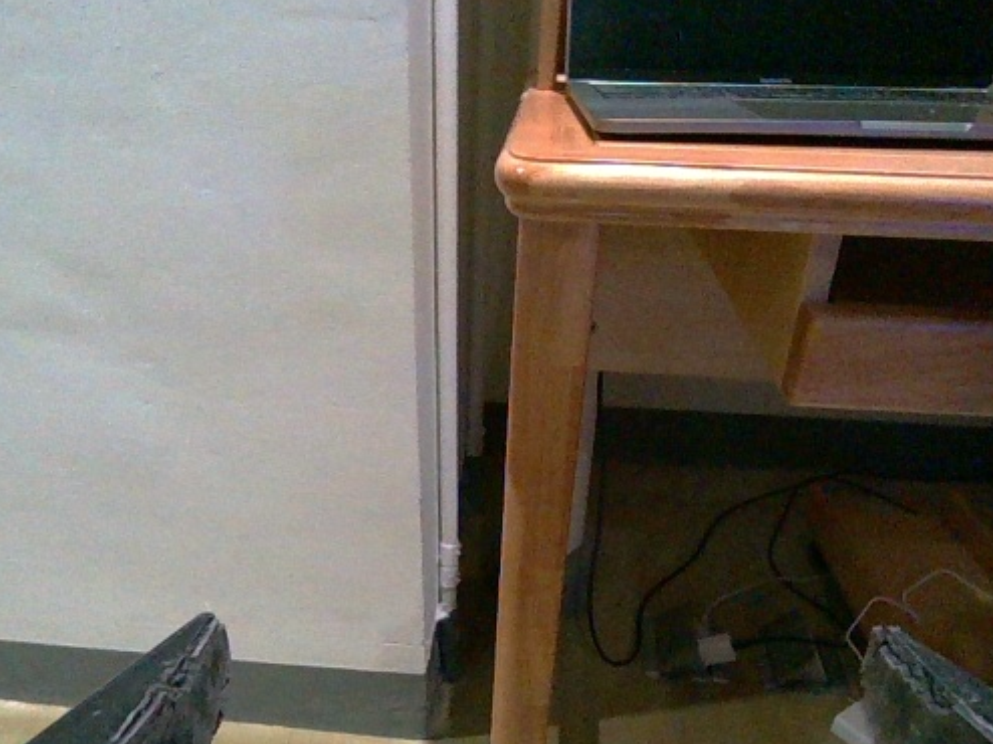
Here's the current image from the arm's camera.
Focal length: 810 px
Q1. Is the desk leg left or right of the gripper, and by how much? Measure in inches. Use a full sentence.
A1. Lining my fingers up with the desk leg takes a sideways move of 1.2 inches to the right.

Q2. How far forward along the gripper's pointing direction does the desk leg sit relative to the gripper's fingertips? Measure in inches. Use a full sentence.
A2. The forward offset of the desk leg from the gripper's fingertips along the approach axis is 11.7 inches.

